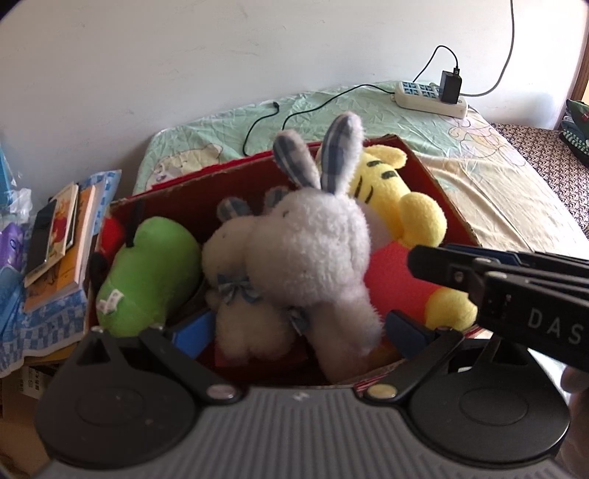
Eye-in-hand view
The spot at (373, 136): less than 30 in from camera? Yes
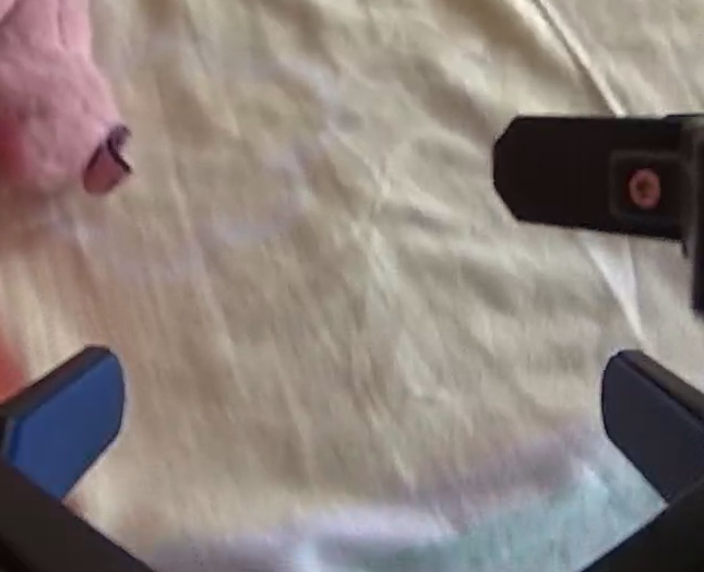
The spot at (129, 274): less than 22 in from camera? Yes
